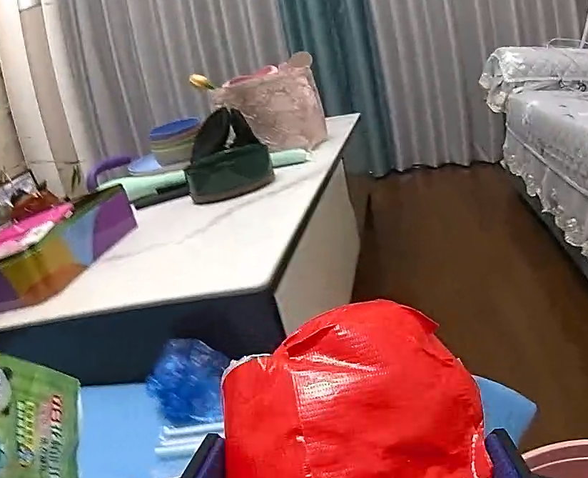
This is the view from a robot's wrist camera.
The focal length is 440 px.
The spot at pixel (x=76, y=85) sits 2.06 m from the camera.
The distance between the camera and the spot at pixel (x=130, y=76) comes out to 2.18 m.
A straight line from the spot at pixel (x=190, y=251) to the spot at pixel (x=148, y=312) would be 0.11 m long.
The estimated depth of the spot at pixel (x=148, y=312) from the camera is 0.40 m.
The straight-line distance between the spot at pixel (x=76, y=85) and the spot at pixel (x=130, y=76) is 0.30 m.
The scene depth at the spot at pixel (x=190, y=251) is 0.49 m.
